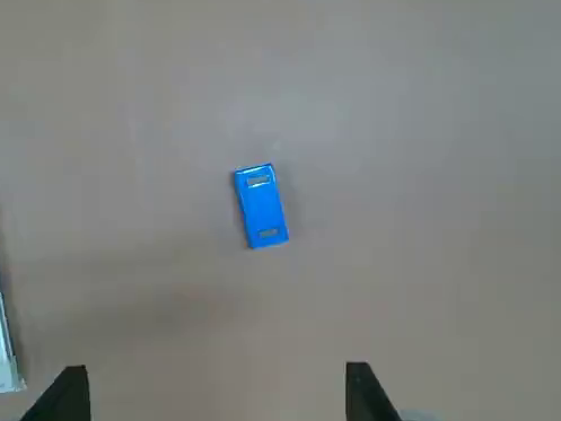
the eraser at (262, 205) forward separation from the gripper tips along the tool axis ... 17.2 inches
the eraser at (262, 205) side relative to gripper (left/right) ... Right
